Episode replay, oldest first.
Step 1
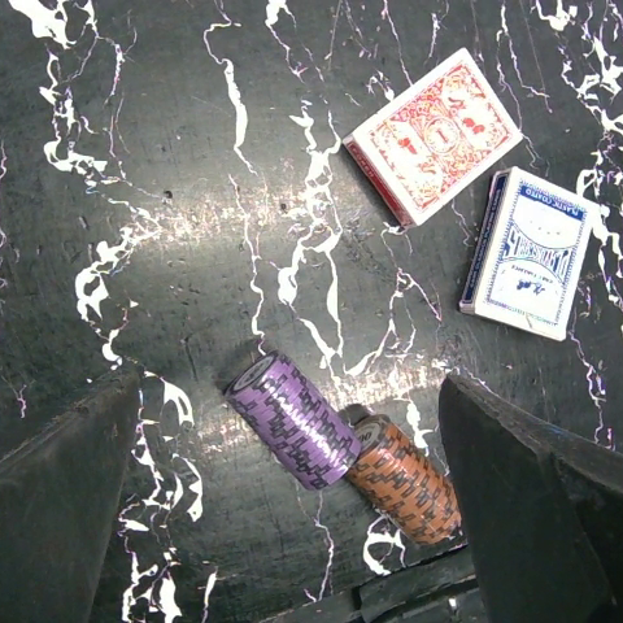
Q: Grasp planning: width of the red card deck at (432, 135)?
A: roughly 6.5 cm
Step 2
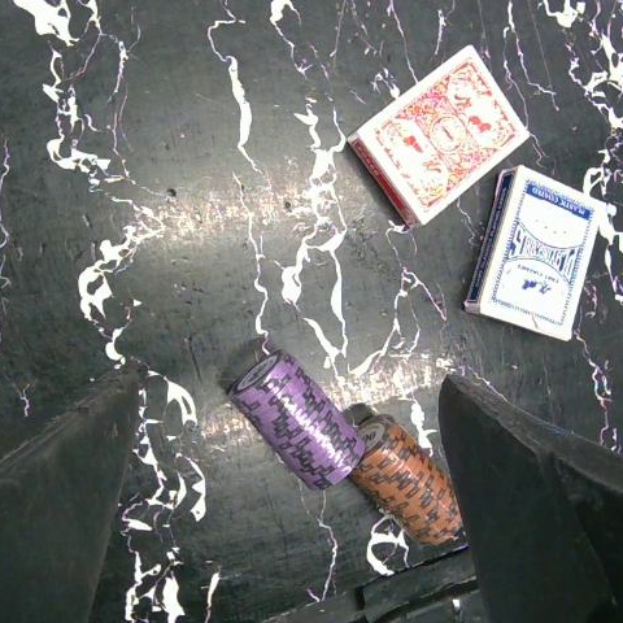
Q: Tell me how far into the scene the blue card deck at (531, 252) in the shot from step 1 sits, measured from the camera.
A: Estimated at 34.0 cm.
